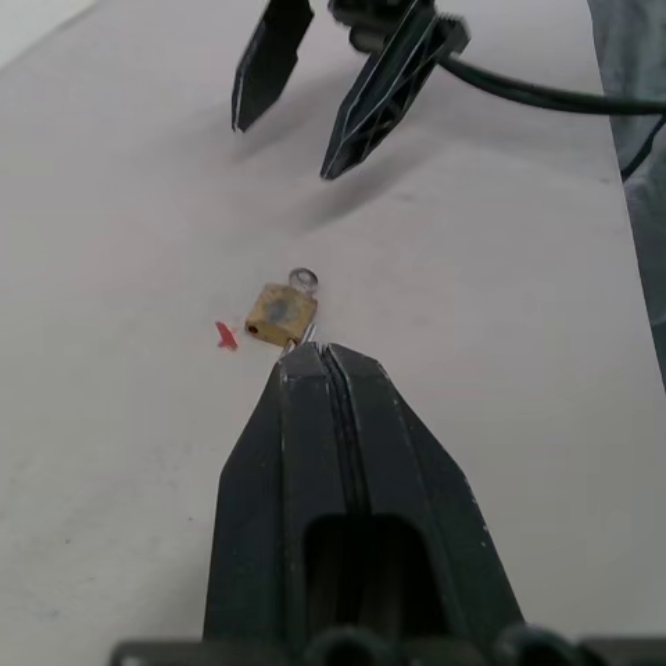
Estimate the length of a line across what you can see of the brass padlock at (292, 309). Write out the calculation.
Real size ≈ 2.3 cm
Edges: (261, 292), (312, 320)
Size in pixels = √((312 − 261)² + (320 − 292)²) = 58 px
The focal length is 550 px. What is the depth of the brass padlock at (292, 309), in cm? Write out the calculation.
Depth = focal length × real size / size in pixels = 550 × 2.3 / 58 = 21.8 cm
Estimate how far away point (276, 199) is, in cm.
25.6
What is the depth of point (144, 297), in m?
0.220
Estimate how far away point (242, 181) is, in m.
0.263
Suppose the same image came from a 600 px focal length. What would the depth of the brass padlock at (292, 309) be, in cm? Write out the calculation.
Depth = focal length × real size / size in pixels = 600 × 2.3 / 58 = 23.8 cm
